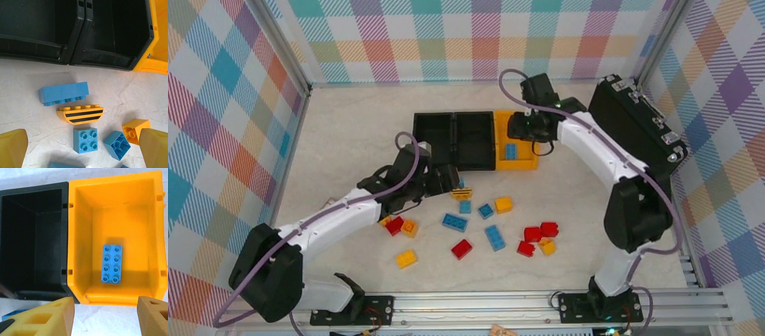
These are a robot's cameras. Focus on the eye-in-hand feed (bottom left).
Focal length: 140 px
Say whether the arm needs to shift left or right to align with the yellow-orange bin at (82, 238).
left
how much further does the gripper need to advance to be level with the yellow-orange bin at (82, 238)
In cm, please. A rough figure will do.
13
